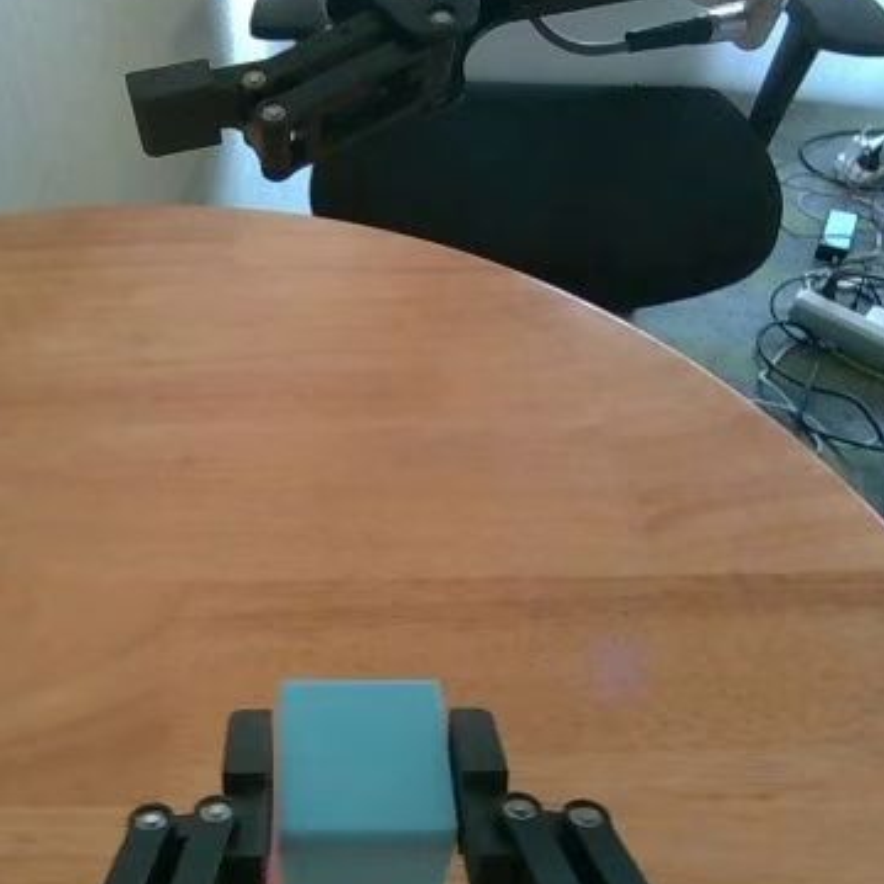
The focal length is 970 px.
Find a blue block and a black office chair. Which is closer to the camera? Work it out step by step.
Blue block: pixel (363, 779), depth ≈ 16.0 cm
Black office chair: pixel (560, 166), depth ≈ 104.9 cm
Comparison: 16.0 < 104.9
Closer to the camera: blue block
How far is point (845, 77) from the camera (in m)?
1.199
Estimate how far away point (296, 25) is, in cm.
105.4
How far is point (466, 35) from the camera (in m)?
0.206
